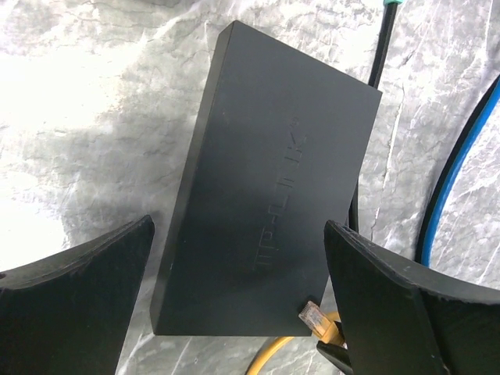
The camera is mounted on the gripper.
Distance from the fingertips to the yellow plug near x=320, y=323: 88mm.
